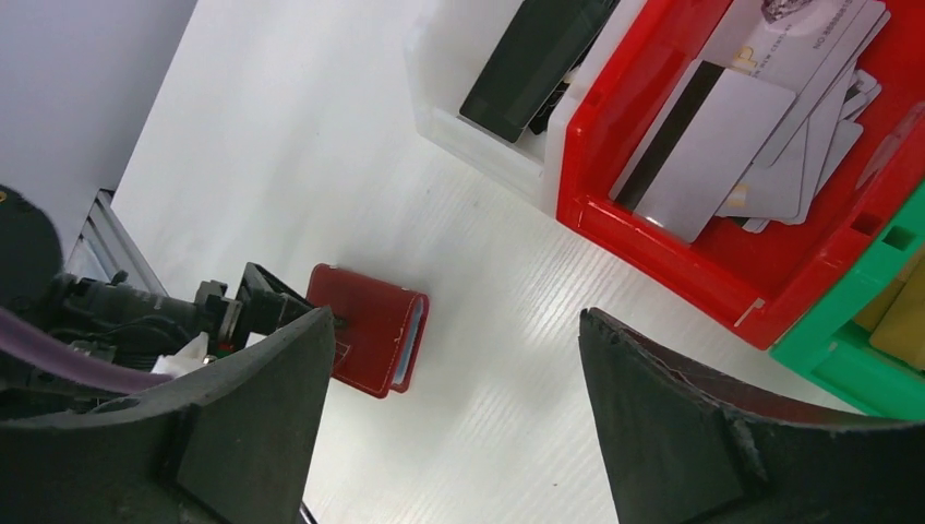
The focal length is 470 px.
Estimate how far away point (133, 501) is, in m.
0.06
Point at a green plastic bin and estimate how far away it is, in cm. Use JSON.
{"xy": [824, 349], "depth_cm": 18.8}
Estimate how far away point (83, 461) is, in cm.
5.1
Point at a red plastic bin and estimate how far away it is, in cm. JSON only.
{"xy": [766, 273], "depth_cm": 22.9}
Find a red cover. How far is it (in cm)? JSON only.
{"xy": [374, 306], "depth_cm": 32.7}
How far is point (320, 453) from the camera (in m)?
0.38
